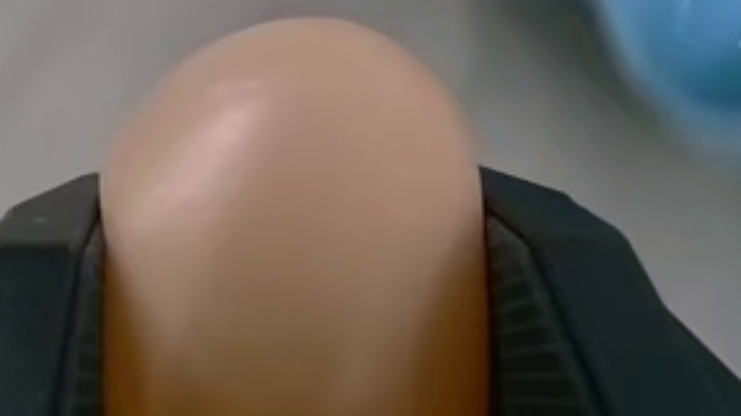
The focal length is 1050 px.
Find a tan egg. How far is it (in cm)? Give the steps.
Pixel: (295, 213)
Edge pixels: (107, 304), (482, 291)
Size in pixels = sqrt((482 - 107)^2 + (304 - 291)^2) = 375 px
True size ≈ 2.9 cm
Distance = focal length * true size / size in pixels = 1050 * 2.9 / 375 = 8.1 cm
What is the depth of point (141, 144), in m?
0.086
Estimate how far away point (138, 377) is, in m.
0.078
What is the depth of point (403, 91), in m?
0.085
